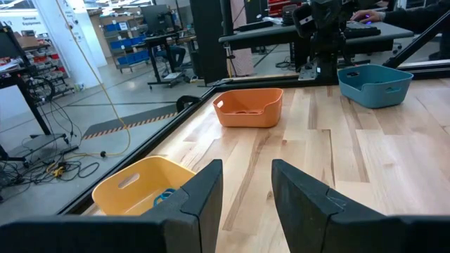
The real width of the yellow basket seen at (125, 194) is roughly 64 mm.
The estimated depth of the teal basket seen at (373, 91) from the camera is 470 mm.
